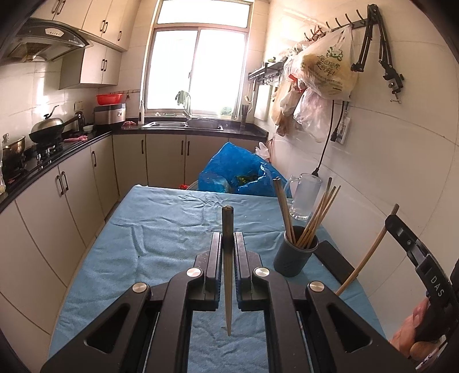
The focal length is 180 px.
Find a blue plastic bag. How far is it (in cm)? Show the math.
Location: (235, 170)
Endpoints: (206, 165), (278, 172)
Size in the image = sqrt((278 - 206)^2 + (172 - 165)^2) = 72 px
Actual size ≈ 37.7 cm
Distance from the camera = focal length * actual size / size in the image = 180 * 37.7 / 72 = 94.3 cm
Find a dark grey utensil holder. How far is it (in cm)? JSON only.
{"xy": [290, 259], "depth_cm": 34.7}
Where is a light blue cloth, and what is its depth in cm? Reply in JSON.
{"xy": [155, 233], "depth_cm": 43.4}
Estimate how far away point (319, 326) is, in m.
0.043
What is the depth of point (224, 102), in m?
1.910
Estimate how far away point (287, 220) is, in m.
0.343
